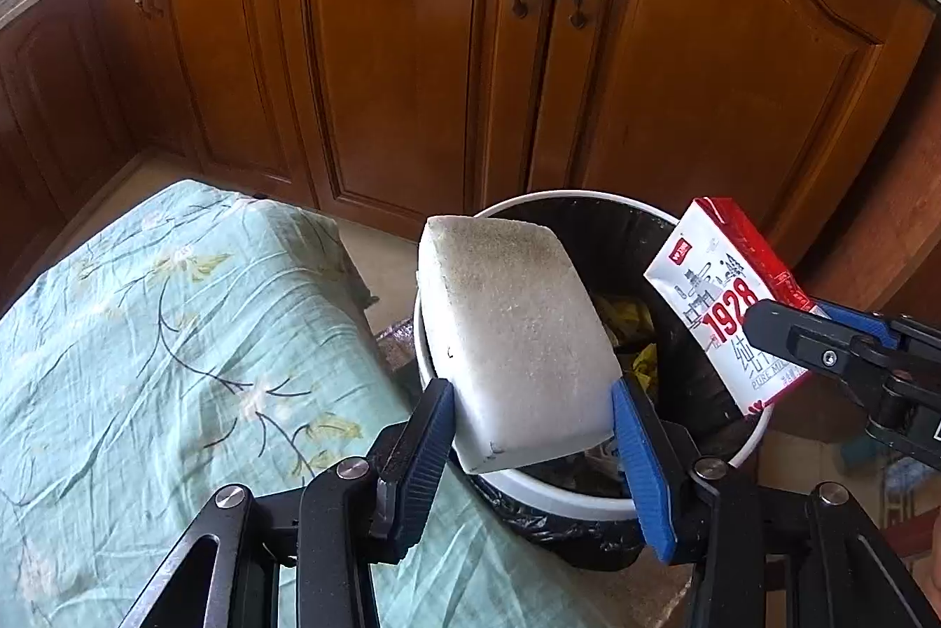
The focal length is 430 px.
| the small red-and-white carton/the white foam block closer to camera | the white foam block |
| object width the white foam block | 5.3 cm |
